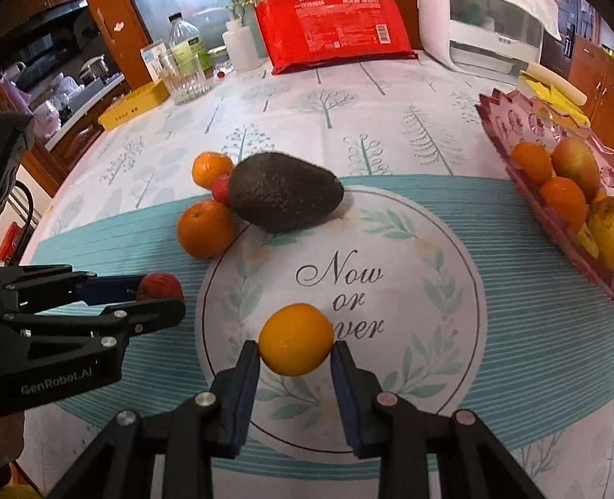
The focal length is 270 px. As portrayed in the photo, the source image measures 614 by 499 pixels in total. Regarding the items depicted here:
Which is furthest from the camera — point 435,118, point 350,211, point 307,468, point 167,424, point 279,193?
point 435,118

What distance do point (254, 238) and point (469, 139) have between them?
0.877 feet

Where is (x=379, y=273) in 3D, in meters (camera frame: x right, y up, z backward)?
(0.050, -0.016, -0.179)

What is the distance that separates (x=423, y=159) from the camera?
239 millimetres

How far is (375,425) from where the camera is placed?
6.5 cm

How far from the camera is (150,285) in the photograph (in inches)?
6.10

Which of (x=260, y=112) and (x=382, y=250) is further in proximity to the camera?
(x=260, y=112)

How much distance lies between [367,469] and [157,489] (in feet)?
0.470

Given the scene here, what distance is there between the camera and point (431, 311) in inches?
6.21

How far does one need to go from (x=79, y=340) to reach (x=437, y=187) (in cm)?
26.7

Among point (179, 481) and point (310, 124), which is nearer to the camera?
point (179, 481)

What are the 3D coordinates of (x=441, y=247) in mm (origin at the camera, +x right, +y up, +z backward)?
(100, 4, -183)

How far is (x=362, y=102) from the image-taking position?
320 millimetres

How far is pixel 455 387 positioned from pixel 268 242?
0.167 metres

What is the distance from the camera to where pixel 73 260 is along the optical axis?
9.57 inches

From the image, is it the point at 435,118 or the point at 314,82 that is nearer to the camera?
the point at 435,118

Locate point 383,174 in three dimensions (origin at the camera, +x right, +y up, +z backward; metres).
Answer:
(0.070, 0.069, -0.233)

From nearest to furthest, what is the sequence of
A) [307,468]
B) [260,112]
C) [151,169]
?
1. [307,468]
2. [151,169]
3. [260,112]

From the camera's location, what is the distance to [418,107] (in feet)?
0.989

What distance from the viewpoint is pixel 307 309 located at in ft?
0.380

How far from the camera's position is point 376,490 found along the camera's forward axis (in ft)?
0.330

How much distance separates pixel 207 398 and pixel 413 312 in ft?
0.439

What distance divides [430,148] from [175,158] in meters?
0.307
